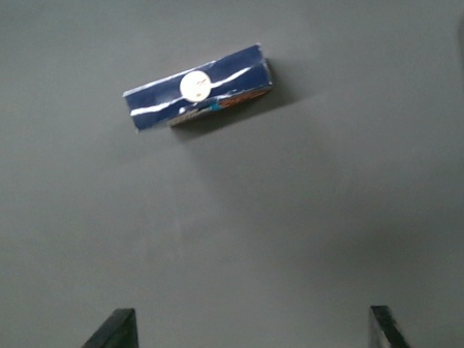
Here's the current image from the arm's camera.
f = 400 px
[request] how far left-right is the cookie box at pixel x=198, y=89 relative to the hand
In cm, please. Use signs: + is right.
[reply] -6.8
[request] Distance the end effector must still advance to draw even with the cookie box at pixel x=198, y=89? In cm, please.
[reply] 26.9
